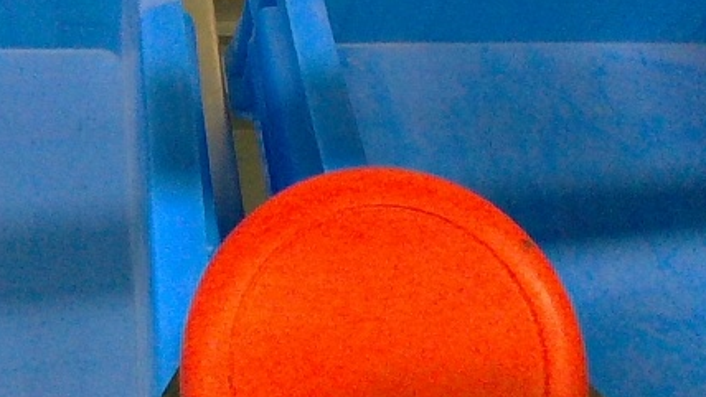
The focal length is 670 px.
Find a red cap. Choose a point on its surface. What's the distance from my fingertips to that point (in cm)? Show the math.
Where the fingertips would meet: at (356, 294), depth ≈ 10.0 cm
Red cap: at (383, 345), depth ≈ 6.5 cm
Forward = object depth - fingertip depth = 6.5 - 10.0 = -3.5 cm
Right of the fingertips ≈ 0.0 cm
Down from the fingertips ≈ -0.3 cm
Straight-line distance = √(forward² + right² + down²) = √((-3.5)² + 0.0² + (-0.3)²) = 3.5 cm
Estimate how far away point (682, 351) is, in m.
0.39
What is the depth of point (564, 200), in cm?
42.9
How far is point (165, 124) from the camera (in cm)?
20.8
